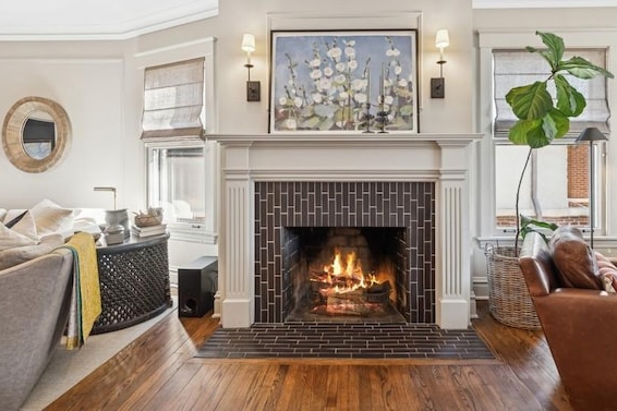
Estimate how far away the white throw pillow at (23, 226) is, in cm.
237.1
